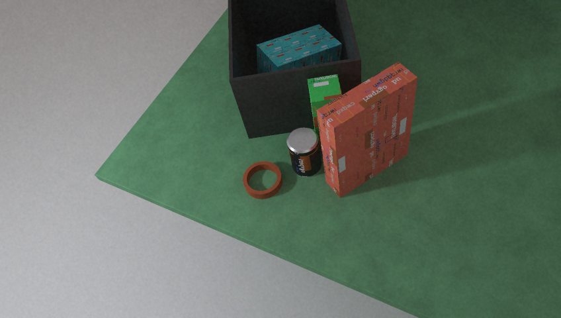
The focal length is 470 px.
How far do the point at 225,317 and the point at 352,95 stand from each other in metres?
1.000

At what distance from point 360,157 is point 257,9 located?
61.5 centimetres

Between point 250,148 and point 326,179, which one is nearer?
point 326,179

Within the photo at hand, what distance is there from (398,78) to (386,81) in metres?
0.026

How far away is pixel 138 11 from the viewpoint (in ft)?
8.678

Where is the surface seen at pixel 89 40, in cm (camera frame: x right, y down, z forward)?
(-104.9, -65.3, 256.5)

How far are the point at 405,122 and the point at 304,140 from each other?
0.228 meters

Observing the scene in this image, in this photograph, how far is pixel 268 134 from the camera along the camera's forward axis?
1233 millimetres

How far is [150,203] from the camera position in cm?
189.8

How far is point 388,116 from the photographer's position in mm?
961

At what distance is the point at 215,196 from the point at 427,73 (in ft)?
2.167

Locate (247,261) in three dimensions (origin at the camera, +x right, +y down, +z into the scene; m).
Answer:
(-0.121, 0.371, 1.694)

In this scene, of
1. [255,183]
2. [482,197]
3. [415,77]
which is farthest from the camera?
[255,183]

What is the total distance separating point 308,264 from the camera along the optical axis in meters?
1.020

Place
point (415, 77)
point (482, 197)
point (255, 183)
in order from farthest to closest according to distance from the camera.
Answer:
point (255, 183)
point (482, 197)
point (415, 77)

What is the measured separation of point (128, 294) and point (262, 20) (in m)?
1.073

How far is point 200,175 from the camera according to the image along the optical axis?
1.197 m

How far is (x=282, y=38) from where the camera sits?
1263 millimetres

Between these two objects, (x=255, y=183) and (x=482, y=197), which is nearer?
(x=482, y=197)

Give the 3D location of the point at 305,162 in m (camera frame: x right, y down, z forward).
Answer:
(0.060, 0.009, 1.091)

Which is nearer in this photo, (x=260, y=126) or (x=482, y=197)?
(x=482, y=197)

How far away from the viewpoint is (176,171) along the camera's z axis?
121.6 centimetres

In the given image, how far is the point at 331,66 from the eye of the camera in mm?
1048
